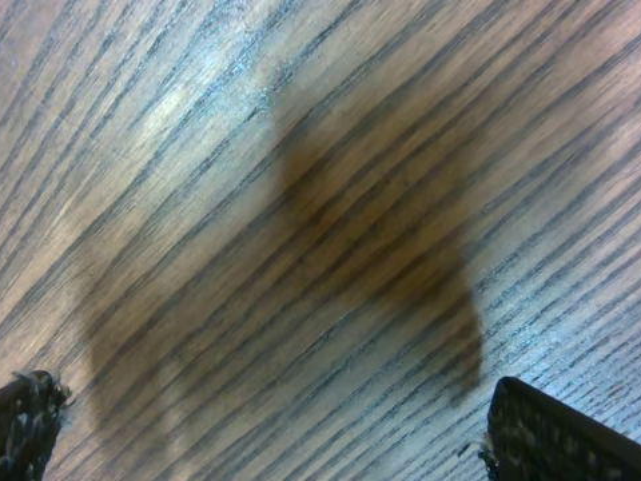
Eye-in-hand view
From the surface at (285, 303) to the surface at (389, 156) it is 0.041m.
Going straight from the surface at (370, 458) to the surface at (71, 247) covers 0.093m.
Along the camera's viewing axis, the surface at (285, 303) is 0.103m out.
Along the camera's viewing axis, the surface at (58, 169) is 0.095m out.
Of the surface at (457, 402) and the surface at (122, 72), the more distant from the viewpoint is the surface at (457, 402).
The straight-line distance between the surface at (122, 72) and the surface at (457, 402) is 0.109m.
